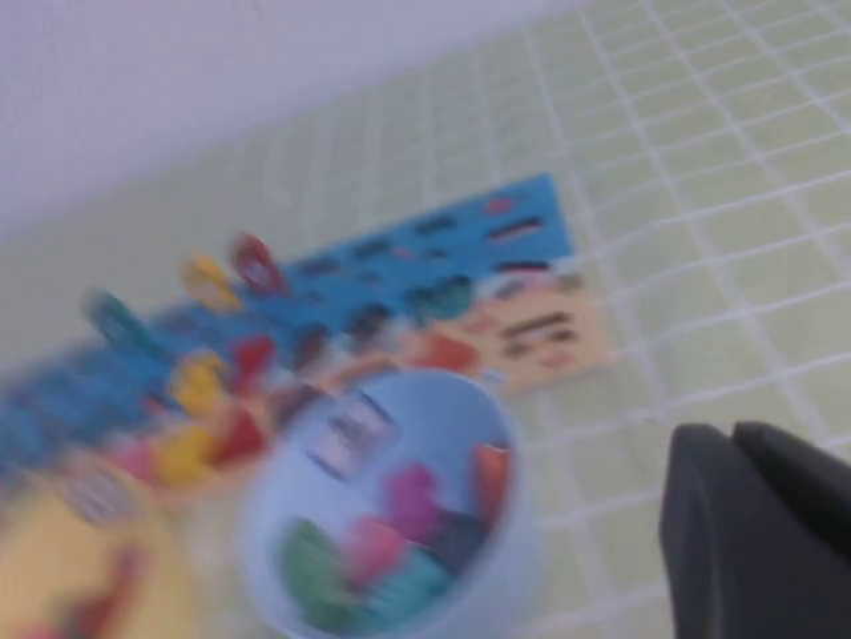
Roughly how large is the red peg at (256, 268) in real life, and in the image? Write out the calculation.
Real size ≈ 4.1 cm
Opposite edges: (241, 237), (269, 293)
Size in the image = √((269 − 241)² + (293 − 237)²) = 63 px
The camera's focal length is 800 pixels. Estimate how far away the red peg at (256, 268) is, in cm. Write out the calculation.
Depth = focal length × real size ÷ size in the image = 800 × 4.1 ÷ 63 = 52.1 cm
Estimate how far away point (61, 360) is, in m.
0.598
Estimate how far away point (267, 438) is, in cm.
42.4
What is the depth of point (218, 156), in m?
0.768
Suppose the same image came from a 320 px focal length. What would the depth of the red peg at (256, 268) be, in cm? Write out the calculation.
Depth = focal length × real size ÷ size in the image = 320 × 4.1 ÷ 63 = 20.8 cm
